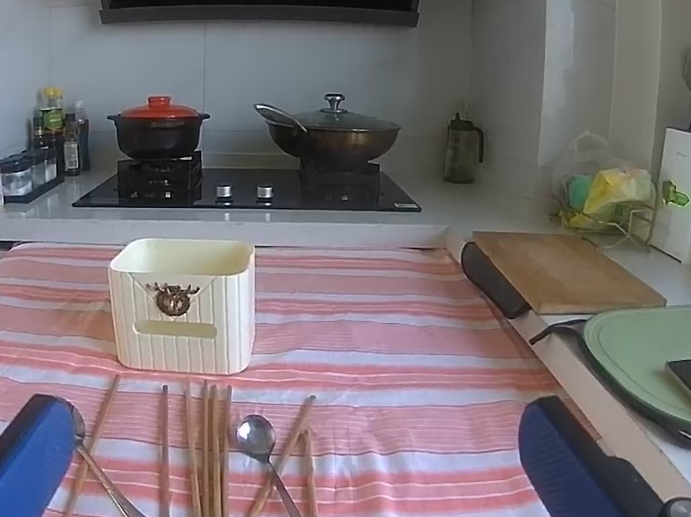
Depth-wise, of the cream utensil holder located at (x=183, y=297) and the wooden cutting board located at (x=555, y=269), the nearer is the cream utensil holder.
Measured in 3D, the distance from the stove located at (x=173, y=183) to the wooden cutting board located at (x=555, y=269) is 0.878 m.
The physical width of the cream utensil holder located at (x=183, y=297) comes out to 0.166 m.
